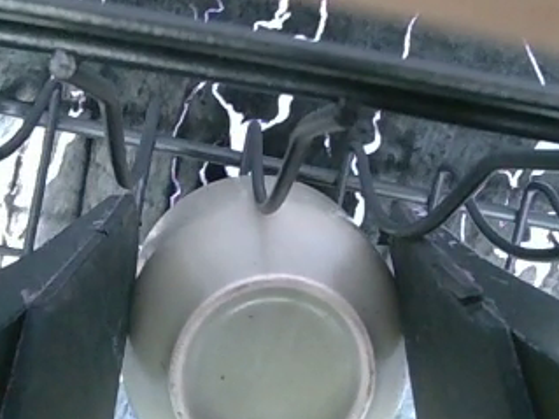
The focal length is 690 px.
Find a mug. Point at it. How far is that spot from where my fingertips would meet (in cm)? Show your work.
Where the fingertips would meet: pixel (268, 214), depth ≈ 14.9 cm
Mug: pixel (265, 363), depth ≈ 11.8 cm
Forward = object depth - fingertip depth = 11.8 - 14.9 = -3.1 cm
Right of the fingertips ≈ 0.0 cm
Down from the fingertips ≈ 2.2 cm
Total distance = sqrt(forward^2 + right^2 + down^2) = sqrt((-3.1)^2 + 0.0^2 + 2.2^2) = 3.8 cm
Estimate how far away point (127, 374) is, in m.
0.131
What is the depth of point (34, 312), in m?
0.083
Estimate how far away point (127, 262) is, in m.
0.129
